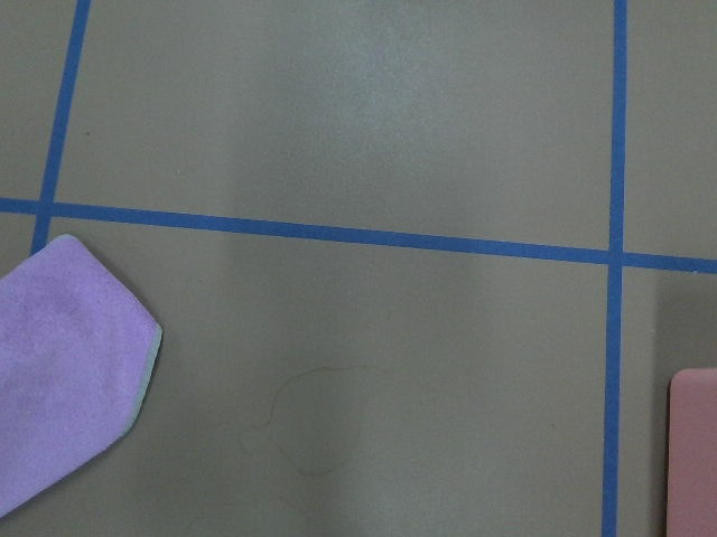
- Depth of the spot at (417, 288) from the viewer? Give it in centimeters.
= 36.0
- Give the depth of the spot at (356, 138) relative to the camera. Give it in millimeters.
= 373
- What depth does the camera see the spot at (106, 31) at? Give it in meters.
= 0.379
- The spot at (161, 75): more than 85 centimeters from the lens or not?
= No.
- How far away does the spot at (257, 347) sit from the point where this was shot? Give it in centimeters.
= 35.2
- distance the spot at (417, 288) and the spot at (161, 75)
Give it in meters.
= 0.240
